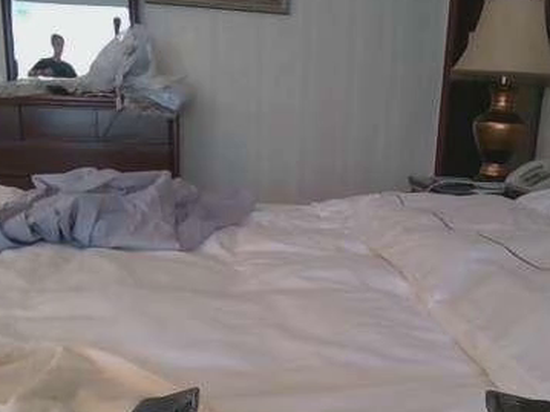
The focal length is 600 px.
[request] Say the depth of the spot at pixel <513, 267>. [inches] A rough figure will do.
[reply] roughly 34 in
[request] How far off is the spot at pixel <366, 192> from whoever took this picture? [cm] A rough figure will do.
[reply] roughly 379 cm
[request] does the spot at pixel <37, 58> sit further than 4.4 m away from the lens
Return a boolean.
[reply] false
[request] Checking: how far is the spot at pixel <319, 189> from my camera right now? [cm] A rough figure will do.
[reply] roughly 376 cm
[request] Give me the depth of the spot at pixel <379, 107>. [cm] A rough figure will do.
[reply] roughly 371 cm
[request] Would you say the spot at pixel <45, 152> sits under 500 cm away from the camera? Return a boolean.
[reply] true
